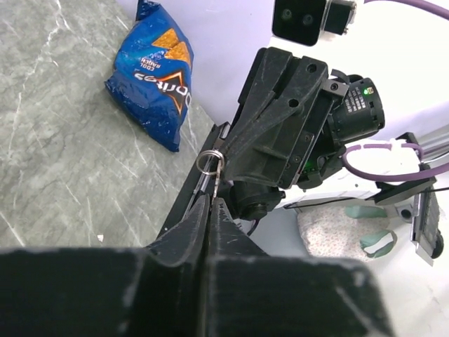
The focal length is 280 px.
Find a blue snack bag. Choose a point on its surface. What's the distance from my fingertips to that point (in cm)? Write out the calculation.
Where the fingertips would meet: pixel (212, 203), depth ≈ 14.9 cm
Blue snack bag: pixel (150, 82), depth ≈ 50.0 cm
Forward = object depth - fingertip depth = 50.0 - 14.9 = 35.1 cm
Right of the fingertips ≈ -12.8 cm
Down from the fingertips ≈ -17.8 cm
Distance = √(forward² + right² + down²) = √(35.1² + (-12.8)² + (-17.8)²) = 41.4 cm
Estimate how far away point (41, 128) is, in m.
0.346
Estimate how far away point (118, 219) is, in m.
0.385
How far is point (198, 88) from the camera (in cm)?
70.9
